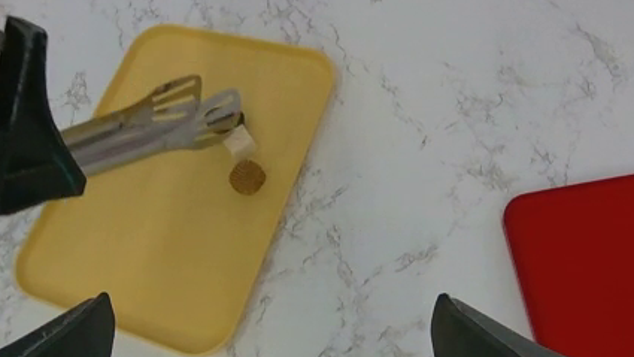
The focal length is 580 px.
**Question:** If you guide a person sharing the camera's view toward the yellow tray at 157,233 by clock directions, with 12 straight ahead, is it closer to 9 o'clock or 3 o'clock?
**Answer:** 9 o'clock

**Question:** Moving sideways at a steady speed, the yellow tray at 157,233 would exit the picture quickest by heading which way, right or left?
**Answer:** left

